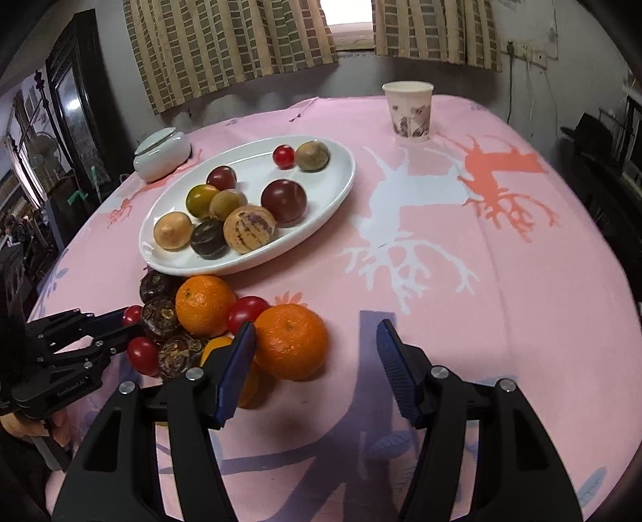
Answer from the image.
The range from the camera to the surface at 222,267 is 16.4 centimetres.
The Euclidean distance from the orange @ 293,341 to the surface at 222,267 measures 7.8 centimetres.
In the real scene, the surface at 432,171 and the surface at 159,202 are separated by 34.1 centimetres, point to point.
